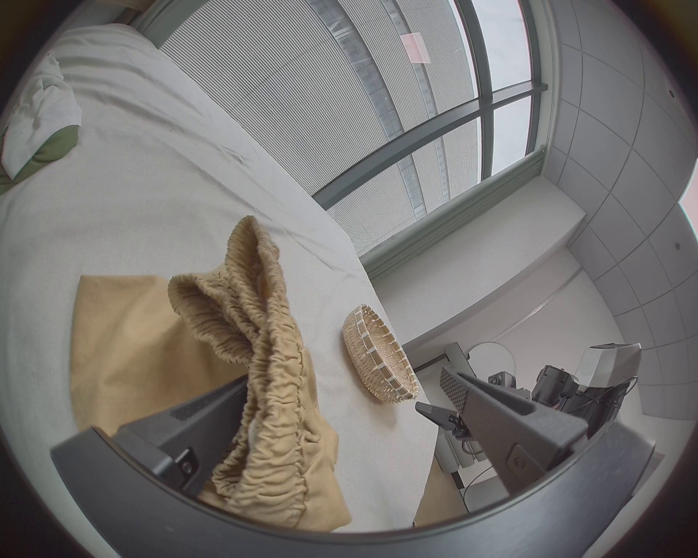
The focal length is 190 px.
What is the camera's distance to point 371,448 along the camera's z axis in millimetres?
271

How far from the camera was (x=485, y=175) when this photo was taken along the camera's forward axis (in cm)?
156.4

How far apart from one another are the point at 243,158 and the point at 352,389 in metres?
0.703

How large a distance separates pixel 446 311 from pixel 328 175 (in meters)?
1.616

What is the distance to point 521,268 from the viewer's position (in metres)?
1.499

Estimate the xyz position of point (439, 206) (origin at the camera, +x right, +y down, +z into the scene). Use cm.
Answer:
(89.5, -71.5, 167.4)

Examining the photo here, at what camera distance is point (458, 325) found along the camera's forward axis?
2.117 m

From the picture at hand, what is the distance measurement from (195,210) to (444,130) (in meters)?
1.552

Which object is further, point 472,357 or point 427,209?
point 472,357

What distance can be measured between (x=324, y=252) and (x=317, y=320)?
14.13 inches

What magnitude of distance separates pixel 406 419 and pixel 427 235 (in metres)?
1.702

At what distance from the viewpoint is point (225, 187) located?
0.320m

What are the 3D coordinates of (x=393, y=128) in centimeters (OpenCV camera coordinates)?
(31.3, -104.8, 106.9)

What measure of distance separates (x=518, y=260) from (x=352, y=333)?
2.110 meters

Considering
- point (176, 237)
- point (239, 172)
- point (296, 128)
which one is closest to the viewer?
point (176, 237)

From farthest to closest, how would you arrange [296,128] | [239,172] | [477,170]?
[477,170], [296,128], [239,172]

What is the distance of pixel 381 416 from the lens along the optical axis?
0.358 m

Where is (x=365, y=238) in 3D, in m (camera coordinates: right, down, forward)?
(0.160, -0.380, 1.718)

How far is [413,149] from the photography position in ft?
3.624

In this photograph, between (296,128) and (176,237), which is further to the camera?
(296,128)

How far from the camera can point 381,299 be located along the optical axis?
6.616ft

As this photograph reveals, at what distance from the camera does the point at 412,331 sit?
182.0 centimetres

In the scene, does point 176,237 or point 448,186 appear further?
point 448,186
